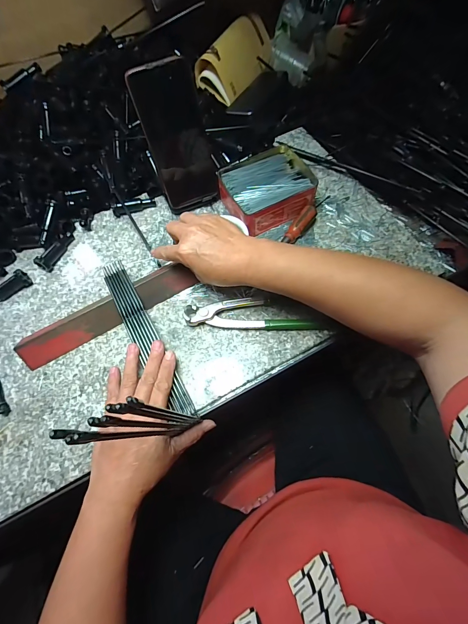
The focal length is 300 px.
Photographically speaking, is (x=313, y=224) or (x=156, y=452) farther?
(x=313, y=224)

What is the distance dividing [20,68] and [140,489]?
64.3cm

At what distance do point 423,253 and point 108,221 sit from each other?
47.6 cm

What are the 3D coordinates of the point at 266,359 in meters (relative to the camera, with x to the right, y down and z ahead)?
(0.040, 0.058, 0.374)

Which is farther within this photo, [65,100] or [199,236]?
[65,100]

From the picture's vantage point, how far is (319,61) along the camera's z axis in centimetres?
56.1

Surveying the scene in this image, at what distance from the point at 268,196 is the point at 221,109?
186 millimetres

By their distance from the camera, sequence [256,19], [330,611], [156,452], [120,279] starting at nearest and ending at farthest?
[330,611]
[156,452]
[120,279]
[256,19]

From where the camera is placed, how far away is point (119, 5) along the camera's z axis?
0.493 m

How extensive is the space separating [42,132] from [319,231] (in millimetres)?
462

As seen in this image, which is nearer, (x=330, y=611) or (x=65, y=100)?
(x=330, y=611)

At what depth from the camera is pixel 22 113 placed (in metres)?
0.517

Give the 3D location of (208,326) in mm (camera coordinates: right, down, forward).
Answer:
(-33, 19, 396)

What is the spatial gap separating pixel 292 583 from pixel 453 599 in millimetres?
119

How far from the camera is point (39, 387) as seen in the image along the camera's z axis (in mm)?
377

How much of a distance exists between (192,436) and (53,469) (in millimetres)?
157

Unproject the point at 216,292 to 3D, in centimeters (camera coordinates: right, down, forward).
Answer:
(-2.4, -2.7, 42.0)

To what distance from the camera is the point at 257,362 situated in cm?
37.3

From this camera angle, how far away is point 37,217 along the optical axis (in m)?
0.455

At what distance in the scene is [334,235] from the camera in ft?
1.474

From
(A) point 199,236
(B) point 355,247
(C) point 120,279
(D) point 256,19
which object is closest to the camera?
(A) point 199,236

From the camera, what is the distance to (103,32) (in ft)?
1.648

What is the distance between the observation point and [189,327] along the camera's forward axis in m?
0.398
